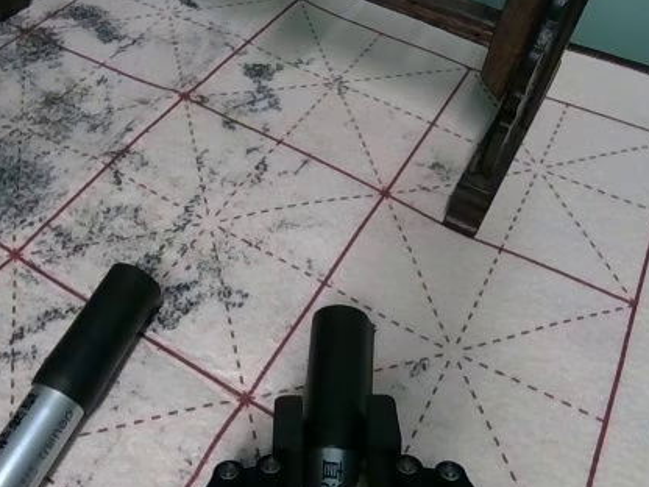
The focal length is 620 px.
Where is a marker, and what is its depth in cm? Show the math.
Position in the image: (81, 367)
Opposite edges: (7, 425), (56, 458)
Span in pixels = √((56 - 7)² + (458 - 425)²) = 59 px
True span ≈ 1.6 cm
Distance from the camera = focal length · true span / span in pixels = 620 · 1.6 / 59 = 16.8 cm
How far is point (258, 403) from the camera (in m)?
0.19
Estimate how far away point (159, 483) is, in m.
0.17
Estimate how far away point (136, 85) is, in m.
0.28
